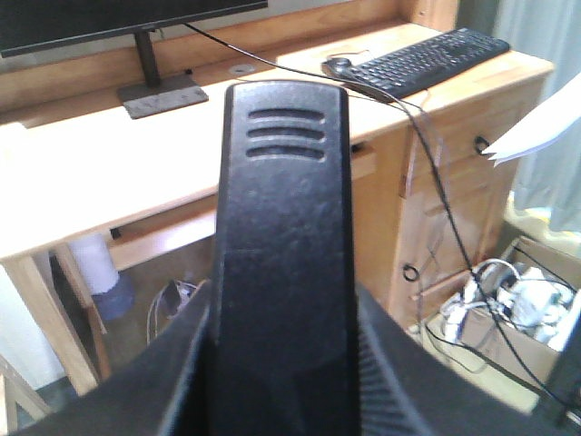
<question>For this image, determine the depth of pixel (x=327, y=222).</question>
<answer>10.3cm</answer>
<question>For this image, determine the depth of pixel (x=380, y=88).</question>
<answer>91.3cm</answer>
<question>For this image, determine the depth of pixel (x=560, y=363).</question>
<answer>85.0cm</answer>
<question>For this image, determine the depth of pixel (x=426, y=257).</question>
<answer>120.2cm</answer>
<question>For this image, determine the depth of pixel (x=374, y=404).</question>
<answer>9.1cm</answer>
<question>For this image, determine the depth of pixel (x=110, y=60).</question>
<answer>104.7cm</answer>
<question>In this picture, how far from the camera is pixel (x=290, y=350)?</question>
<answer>9.3cm</answer>
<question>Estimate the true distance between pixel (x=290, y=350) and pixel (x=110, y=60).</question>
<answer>109.0cm</answer>
